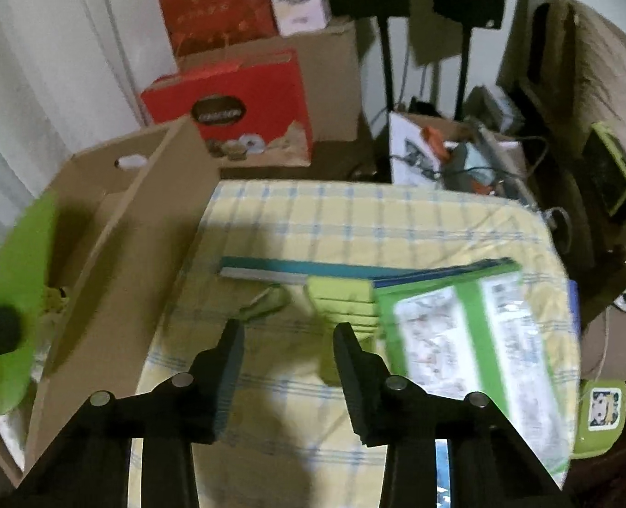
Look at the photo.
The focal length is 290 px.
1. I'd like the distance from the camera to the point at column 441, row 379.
159 mm.
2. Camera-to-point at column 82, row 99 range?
282 mm.
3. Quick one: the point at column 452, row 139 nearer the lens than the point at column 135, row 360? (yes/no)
No.
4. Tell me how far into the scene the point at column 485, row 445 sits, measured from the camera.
46 mm.
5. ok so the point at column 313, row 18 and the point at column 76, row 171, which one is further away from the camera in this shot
The point at column 313, row 18.
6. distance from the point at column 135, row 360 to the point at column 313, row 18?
609 mm.
